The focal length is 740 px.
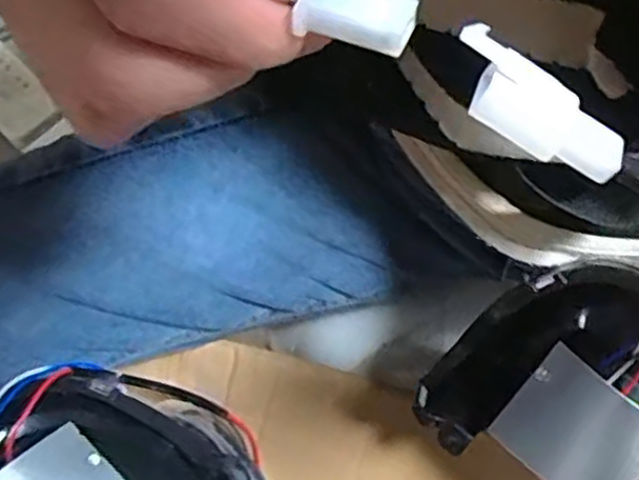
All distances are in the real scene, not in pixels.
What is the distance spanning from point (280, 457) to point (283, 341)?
0.077 metres

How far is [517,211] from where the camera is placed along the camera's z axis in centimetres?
31.1

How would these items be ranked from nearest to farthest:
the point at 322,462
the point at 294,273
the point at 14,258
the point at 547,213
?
the point at 547,213
the point at 14,258
the point at 294,273
the point at 322,462

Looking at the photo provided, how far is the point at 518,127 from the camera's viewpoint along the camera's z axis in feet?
0.430

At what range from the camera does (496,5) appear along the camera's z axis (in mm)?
251

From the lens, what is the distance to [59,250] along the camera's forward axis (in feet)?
1.225

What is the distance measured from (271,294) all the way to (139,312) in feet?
0.227

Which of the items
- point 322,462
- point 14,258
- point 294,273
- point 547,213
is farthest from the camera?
point 322,462

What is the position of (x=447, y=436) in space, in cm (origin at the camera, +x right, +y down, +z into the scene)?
(6.6, 9.8, 37.3)

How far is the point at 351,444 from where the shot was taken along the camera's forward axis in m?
0.457

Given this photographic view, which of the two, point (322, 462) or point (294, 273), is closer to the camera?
point (294, 273)

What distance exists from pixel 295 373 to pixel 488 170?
0.663 ft

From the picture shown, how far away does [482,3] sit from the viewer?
0.253 m

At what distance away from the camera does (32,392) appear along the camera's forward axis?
37.1 centimetres

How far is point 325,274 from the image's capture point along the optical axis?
0.419 m

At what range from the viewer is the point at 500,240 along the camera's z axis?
32.3 cm

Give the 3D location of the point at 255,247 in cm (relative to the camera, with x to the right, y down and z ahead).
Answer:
(-3.1, 0.3, 39.5)

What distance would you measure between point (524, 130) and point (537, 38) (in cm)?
14.1

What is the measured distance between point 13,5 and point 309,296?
297 millimetres

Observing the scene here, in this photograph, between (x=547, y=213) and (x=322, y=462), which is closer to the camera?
(x=547, y=213)

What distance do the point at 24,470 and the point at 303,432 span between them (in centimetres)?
16.8

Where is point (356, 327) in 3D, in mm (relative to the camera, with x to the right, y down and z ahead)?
(27, 57, 492)

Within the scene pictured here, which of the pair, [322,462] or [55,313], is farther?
[322,462]
